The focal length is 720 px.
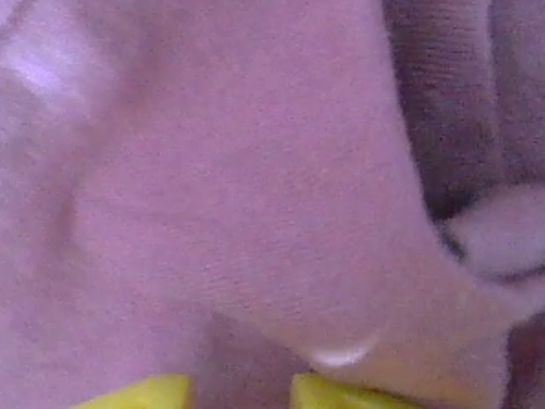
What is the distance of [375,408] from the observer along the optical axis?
81 mm

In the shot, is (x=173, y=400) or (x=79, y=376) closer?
(x=173, y=400)

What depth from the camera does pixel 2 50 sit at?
0.334ft

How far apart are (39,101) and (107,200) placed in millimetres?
18

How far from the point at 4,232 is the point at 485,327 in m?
0.074

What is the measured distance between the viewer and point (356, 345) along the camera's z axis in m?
0.086

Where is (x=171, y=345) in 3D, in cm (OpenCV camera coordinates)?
(-1.5, 2.1, 10.7)

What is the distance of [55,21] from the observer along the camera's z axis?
0.096m

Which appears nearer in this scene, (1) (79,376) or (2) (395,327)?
(2) (395,327)

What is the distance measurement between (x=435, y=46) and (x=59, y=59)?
50mm

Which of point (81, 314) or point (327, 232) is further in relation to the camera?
point (81, 314)

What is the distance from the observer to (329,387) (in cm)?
8.6

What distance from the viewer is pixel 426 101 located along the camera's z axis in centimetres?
8.8

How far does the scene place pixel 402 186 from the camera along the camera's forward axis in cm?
8.1

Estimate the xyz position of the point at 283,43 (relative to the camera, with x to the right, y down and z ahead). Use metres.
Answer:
(0.001, -0.019, 0.084)

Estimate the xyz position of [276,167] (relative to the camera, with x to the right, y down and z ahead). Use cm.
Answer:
(0.0, -0.5, 8.7)

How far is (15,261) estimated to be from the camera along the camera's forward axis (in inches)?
4.51

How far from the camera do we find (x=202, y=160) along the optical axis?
92 mm

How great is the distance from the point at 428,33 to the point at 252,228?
3.2 centimetres
